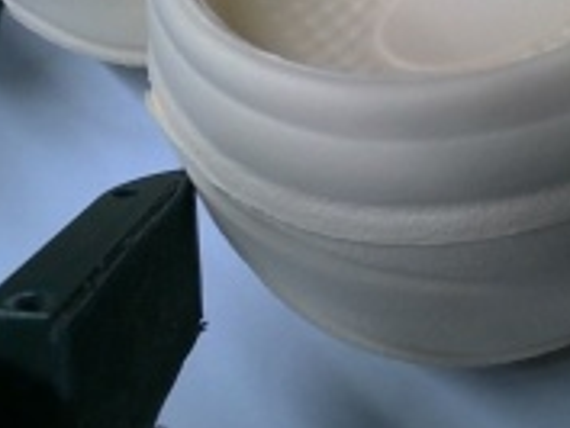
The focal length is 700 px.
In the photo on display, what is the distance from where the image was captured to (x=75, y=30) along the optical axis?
17.1 cm

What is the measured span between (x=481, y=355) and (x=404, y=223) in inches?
1.77

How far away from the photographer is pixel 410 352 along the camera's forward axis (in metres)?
0.107

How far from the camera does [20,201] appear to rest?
16.8cm

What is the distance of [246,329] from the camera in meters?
0.138

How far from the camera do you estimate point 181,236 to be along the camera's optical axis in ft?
0.295

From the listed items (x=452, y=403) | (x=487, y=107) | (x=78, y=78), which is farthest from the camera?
(x=78, y=78)

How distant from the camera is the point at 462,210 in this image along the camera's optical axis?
7.0 cm

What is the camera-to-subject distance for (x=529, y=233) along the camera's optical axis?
0.232 ft

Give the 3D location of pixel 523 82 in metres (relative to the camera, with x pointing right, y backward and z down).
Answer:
(0.022, -0.062, -0.012)

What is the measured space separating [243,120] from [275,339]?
0.068 m

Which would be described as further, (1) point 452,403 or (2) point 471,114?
(1) point 452,403

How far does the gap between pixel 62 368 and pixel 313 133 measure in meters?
0.032

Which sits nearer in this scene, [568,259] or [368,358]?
[568,259]

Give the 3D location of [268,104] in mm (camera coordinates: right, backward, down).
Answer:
(-1, -72, -11)

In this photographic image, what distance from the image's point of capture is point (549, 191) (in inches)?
2.70

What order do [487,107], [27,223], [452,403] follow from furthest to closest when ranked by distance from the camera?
[27,223] > [452,403] > [487,107]

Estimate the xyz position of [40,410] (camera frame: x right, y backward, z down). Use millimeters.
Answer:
(-22, -71, 18)

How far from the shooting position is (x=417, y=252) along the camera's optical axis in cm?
7.4

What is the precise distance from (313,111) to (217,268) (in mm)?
76

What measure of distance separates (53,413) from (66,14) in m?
0.121

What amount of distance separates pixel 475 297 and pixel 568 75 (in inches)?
1.14

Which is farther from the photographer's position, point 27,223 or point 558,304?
point 27,223
